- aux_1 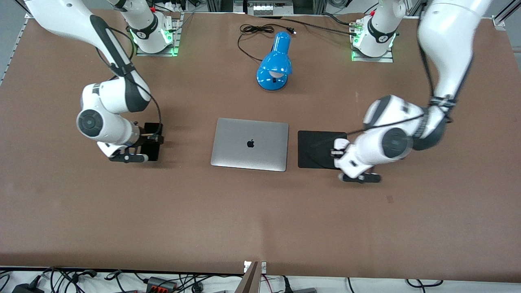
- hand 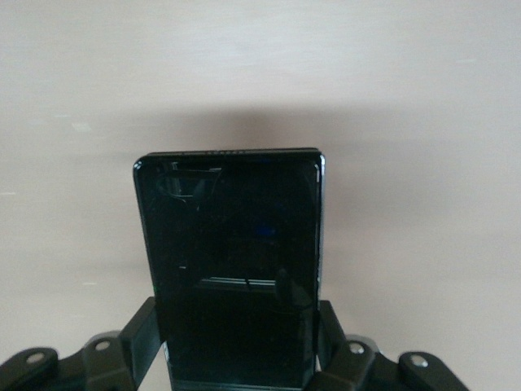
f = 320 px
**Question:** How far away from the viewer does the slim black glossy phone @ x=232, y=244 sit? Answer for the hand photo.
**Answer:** About 12.1 cm

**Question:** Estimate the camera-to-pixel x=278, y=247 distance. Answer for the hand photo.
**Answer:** About 12.0 cm

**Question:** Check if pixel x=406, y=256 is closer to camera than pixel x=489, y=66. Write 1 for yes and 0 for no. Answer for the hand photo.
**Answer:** 0

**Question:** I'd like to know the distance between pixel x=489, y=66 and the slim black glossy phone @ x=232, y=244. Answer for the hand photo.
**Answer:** About 17.2 cm

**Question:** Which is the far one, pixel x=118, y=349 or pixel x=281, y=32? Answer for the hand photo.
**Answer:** Pixel x=281, y=32

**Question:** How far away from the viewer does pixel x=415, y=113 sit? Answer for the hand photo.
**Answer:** About 18.1 cm

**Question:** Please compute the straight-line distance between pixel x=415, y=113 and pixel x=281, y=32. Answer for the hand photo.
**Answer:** About 8.9 cm

